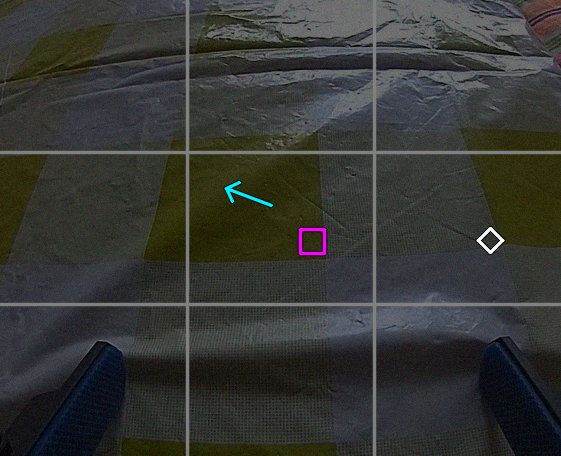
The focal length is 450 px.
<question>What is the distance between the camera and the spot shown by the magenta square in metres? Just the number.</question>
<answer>0.135</answer>
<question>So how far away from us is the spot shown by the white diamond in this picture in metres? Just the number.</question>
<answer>0.131</answer>
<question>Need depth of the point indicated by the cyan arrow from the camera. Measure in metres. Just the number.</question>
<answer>0.150</answer>
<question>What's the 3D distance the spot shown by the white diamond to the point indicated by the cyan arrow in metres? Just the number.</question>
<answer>0.089</answer>
